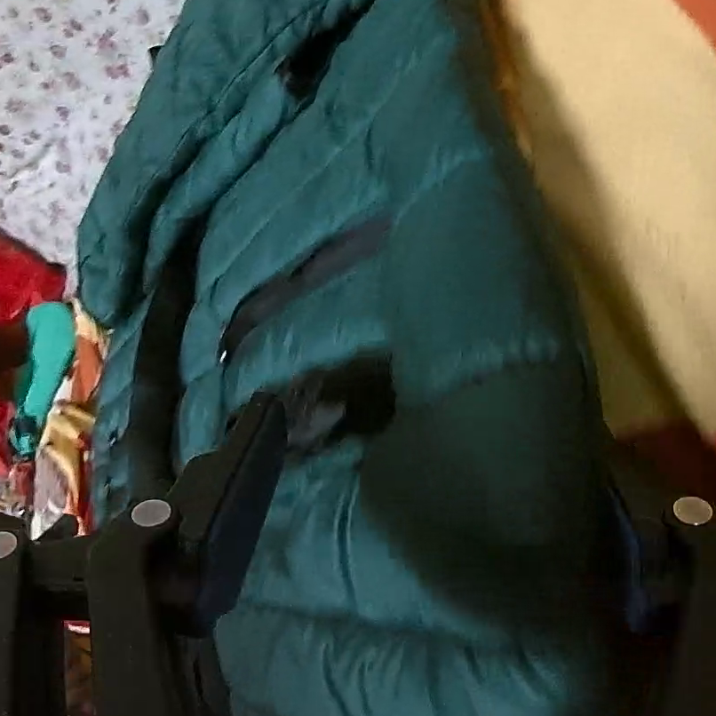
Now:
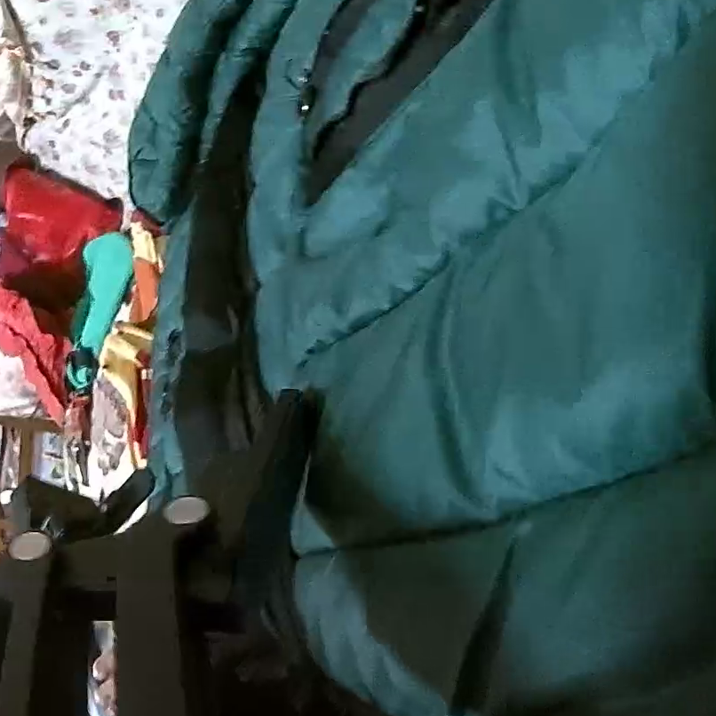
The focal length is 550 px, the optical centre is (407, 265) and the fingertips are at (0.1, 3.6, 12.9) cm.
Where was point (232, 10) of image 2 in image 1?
[168, 175]
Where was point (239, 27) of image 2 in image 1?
[175, 189]
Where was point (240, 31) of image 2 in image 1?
[176, 193]
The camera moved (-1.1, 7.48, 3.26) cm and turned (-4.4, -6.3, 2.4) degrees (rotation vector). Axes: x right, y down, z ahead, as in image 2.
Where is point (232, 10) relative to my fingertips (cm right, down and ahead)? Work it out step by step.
Match in image 1: (168, 175)
Lens distortion: too large to triangulate
Depth by eye ~ 27.7 cm
Right of the camera ~ -9.9 cm
Down from the camera ~ -14.5 cm
Offset = (right, down, depth) - fingertips = (-9.9, -14.5, 27.7) - (0.1, 3.6, 12.9) = (-10.0, -18.1, 14.8) cm
If I closed now, would that point be between the fingertips? no
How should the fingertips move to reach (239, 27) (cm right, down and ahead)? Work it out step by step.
Match in image 1: (175, 189)
Lens distortion: too large to triangulate
Depth by eye ~ 28.4 cm
Right of the camera ~ -9.6 cm
Down from the camera ~ -13.7 cm
Offset = (right, down, depth) - fingertips = (-9.6, -13.7, 28.4) - (0.1, 3.6, 12.9) = (-9.7, -17.3, 15.5) cm
If I closed now, would that point be between the fingertips? no
